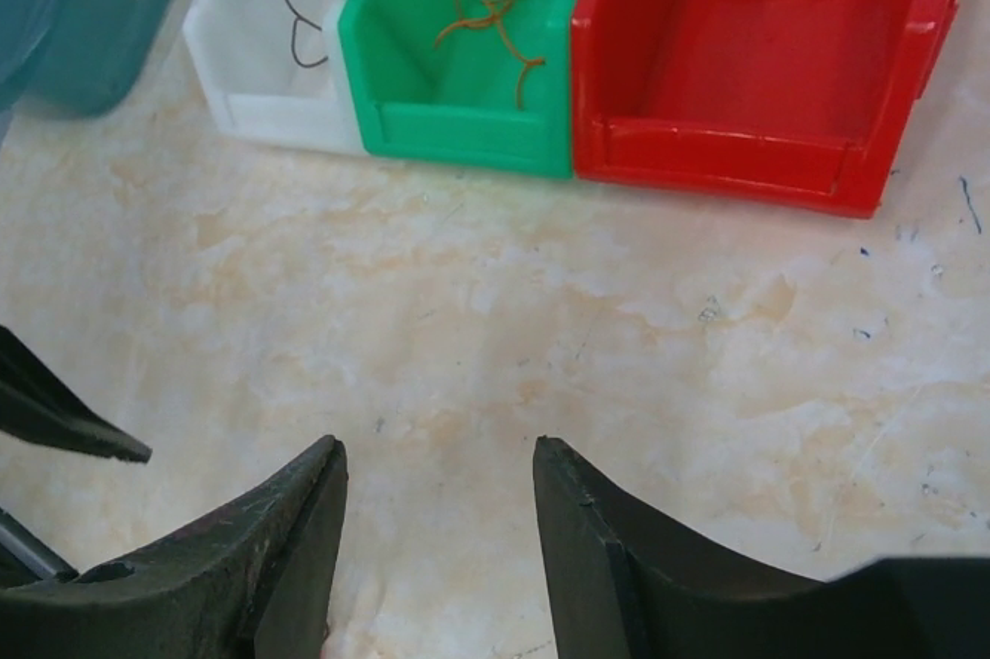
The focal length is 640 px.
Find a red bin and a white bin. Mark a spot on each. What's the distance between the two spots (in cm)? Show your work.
Red bin: pixel (744, 94), depth ≈ 29.1 cm
White bin: pixel (281, 104), depth ≈ 36.3 cm
Gap in the image plane ≈ 23.3 cm
Depth gap = 36.3 − 29.1 = 7.2 cm
Total distance = √(gap in the image plane² + depth gap²) = √(23.3² + 7.2²) = 24.4 cm
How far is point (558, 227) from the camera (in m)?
0.320
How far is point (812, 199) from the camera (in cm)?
24.1
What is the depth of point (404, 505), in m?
0.323
